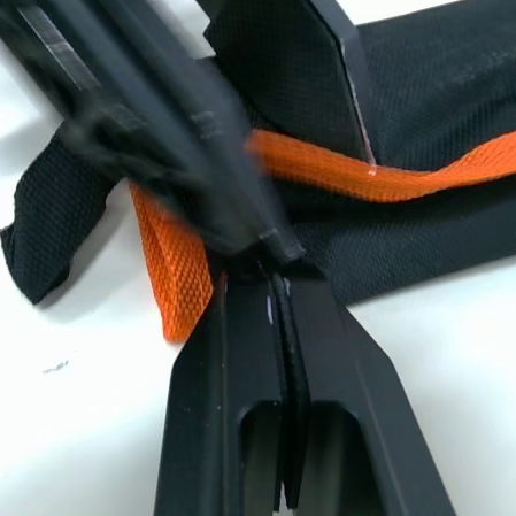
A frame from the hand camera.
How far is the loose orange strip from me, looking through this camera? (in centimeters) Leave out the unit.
10.0
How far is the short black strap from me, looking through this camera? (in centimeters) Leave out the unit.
10.4
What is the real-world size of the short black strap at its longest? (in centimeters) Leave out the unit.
3.1
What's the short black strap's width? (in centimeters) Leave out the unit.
1.8
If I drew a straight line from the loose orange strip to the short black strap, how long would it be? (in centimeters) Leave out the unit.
3.0
